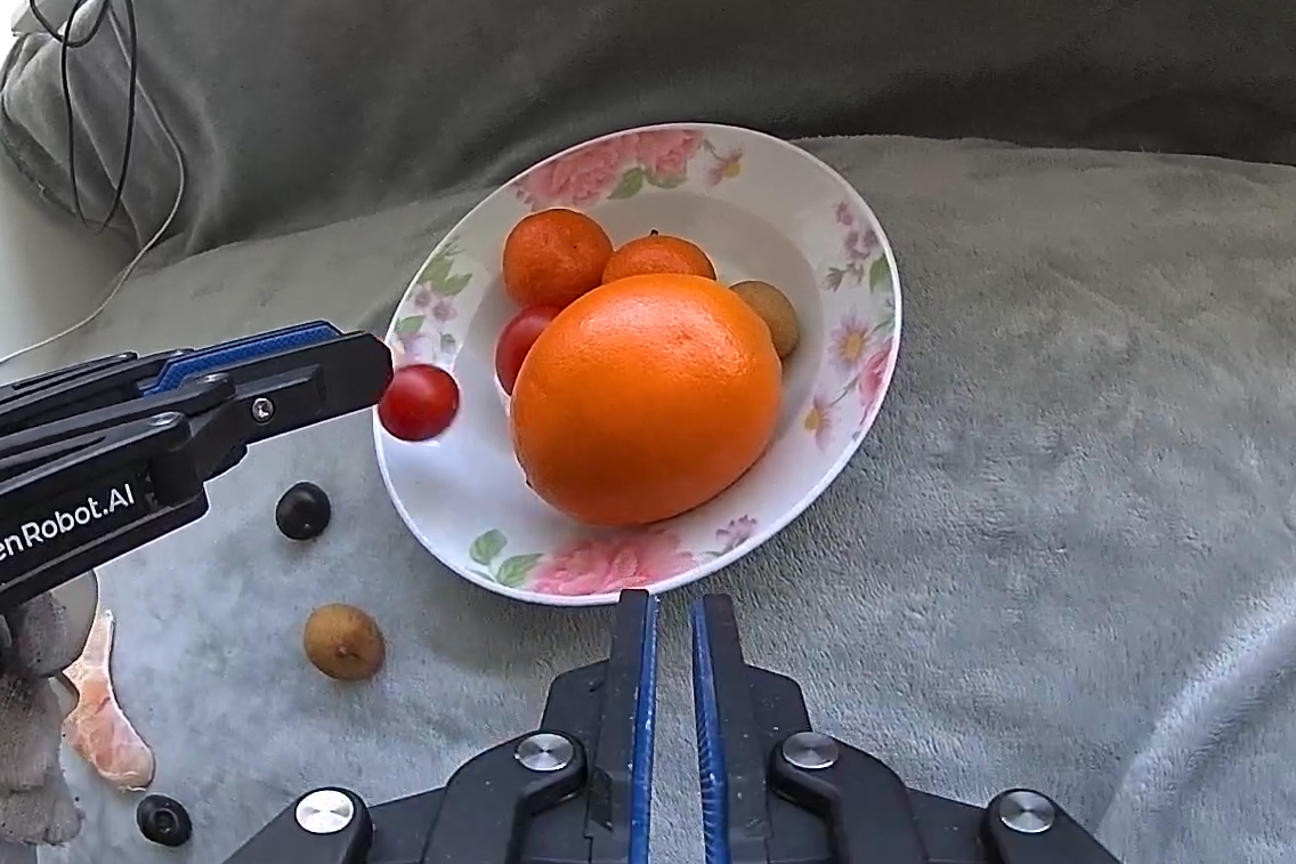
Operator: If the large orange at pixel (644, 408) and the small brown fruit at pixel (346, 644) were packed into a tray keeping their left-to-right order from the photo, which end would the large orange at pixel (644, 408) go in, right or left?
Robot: right
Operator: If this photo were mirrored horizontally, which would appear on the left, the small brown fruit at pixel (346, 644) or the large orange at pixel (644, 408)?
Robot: the large orange
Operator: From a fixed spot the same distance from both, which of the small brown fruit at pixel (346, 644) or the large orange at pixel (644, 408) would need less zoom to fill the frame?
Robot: the large orange
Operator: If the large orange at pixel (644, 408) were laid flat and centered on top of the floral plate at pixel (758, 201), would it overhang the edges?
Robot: no
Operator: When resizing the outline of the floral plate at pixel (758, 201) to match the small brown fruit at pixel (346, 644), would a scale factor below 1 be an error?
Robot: no
